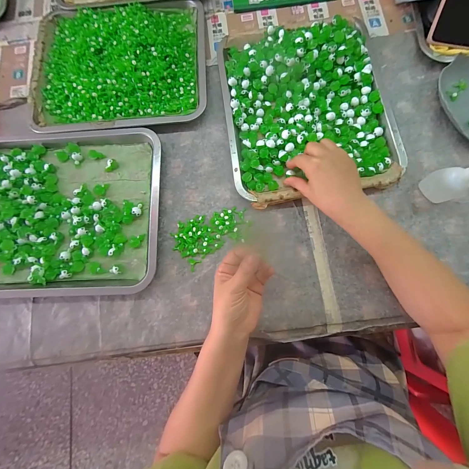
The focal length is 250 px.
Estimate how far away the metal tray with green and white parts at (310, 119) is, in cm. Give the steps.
Endpoints: (270, 26), (300, 198)
Actual span ~ 27.9 cm
Apparent span = sqrt((300 - 270)**2 + (198 - 26)**2) = 175 px
Depth = focal length * actual span / apparent span = 250 * 27.9 / 175 = 39.9 cm
